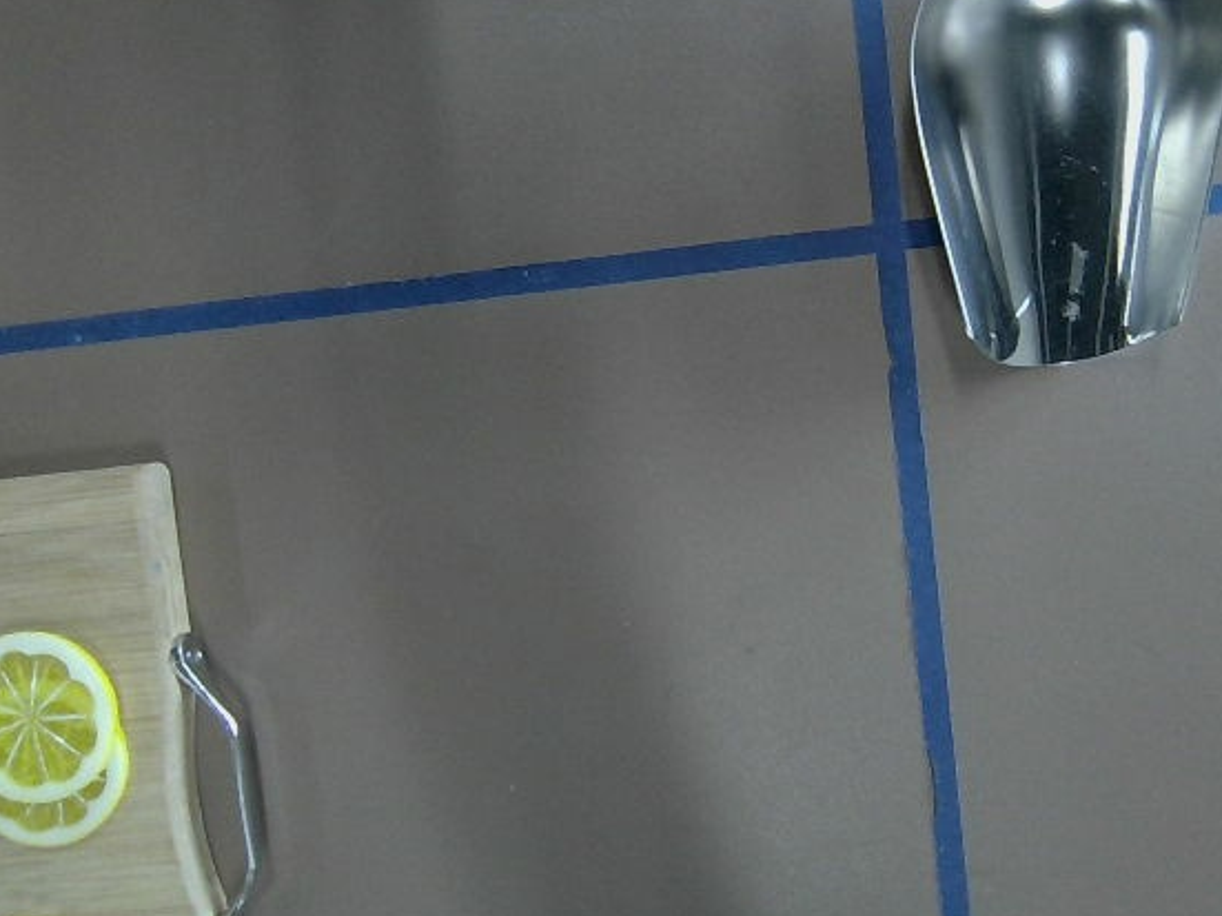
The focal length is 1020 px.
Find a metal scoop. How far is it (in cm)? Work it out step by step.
Position in the image: (1072, 45)
Opposite edges: (917, 114), (1220, 114)
Apparent size = 1220 − 917 = 303 px
Physical size ≈ 9.4 cm
Distance = focal length × physical size / apparent size = 1020 × 9.4 / 303 = 31.6 cm
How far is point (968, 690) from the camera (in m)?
0.358
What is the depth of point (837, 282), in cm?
35.3
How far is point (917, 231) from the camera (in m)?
0.351
